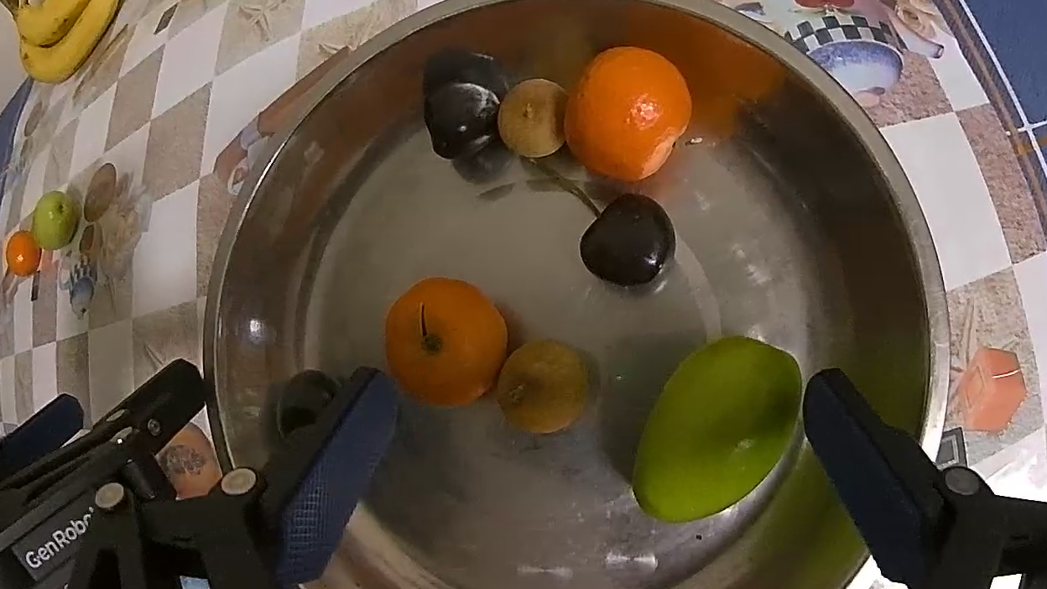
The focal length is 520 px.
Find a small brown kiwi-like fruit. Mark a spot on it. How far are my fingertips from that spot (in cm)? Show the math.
Where the fingertips would meet: at (600, 371), depth ≈ 12.9 cm
Small brown kiwi-like fruit: at (530, 120), depth ≈ 16.0 cm
Ahead = object depth - fingertip depth = 16.0 - 12.9 = 3.1 cm
Right of the fingertips ≈ -2.2 cm
Down from the fingertips ≈ -7.1 cm
Straight-line distance = sqrt(ahead^2 + right^2 + down^2) = sqrt(3.1^2 + (-2.2)^2 + (-7.1)^2) = 8.1 cm
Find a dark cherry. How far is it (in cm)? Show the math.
Position in the image: (628, 245)
Opposite edges: (600, 278), (660, 205)
Size in pixels = sqrt((660 - 600)^2 + (278 - 205)^2) = 94 px
Physical size ≈ 2.7 cm
Depth = focal length * physical size / size in pixels = 520 * 2.7 / 94 = 14.9 cm
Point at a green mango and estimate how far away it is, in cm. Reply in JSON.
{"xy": [721, 423], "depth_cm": 11.6}
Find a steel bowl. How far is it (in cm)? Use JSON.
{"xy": [497, 575], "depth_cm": 14.2}
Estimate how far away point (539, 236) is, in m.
0.171
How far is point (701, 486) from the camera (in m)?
0.115
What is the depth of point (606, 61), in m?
0.146
